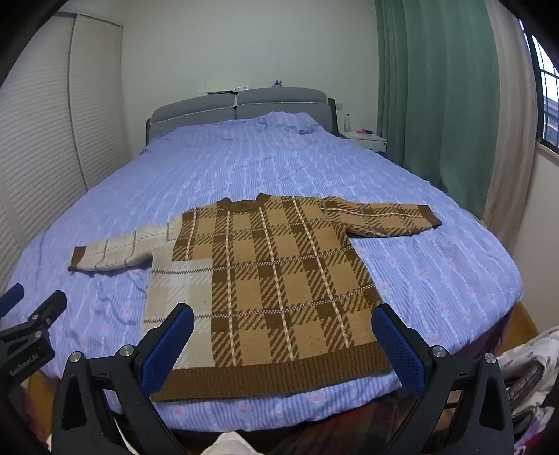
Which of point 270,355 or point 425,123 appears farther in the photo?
point 425,123

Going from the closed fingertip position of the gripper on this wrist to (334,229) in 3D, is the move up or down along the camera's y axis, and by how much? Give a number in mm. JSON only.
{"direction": "up", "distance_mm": 58}

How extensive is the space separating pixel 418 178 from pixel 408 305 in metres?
0.636

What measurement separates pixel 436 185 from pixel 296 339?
1699 mm

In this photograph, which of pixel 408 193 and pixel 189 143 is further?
pixel 189 143

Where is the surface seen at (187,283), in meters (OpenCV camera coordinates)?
(-0.165, 0.074, 0.342)

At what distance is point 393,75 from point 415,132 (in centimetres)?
65.6

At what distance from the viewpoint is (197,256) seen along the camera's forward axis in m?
0.383

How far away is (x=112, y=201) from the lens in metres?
0.638

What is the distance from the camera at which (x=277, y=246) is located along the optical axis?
40.6 centimetres

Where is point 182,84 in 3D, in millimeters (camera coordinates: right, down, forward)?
(-1063, -1663, 1670)

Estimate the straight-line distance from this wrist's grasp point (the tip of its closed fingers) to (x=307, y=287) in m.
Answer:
0.220

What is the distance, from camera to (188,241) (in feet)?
1.359

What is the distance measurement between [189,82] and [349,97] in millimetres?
1736

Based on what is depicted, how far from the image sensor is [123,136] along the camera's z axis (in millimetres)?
1773

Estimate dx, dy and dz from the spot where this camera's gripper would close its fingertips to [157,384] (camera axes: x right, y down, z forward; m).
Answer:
(-0.053, 0.023, -0.066)

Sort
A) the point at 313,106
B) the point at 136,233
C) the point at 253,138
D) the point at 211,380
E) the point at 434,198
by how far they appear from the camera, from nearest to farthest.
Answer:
1. the point at 211,380
2. the point at 136,233
3. the point at 434,198
4. the point at 253,138
5. the point at 313,106

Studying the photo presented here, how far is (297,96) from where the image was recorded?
5.702 ft

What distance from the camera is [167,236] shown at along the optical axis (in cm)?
43.6

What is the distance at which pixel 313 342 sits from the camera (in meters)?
0.272

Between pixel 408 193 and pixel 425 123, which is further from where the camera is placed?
pixel 425 123

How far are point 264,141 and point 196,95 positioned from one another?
56.17 inches

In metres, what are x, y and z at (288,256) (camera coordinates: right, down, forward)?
(0.011, 0.029, 0.390)

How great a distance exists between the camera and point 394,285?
0.335 m

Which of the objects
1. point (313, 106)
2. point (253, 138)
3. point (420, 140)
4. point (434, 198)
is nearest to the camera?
point (434, 198)

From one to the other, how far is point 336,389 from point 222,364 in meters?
0.155

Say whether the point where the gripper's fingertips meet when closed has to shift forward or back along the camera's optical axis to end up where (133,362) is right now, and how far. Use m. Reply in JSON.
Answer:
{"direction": "back", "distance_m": 0.073}
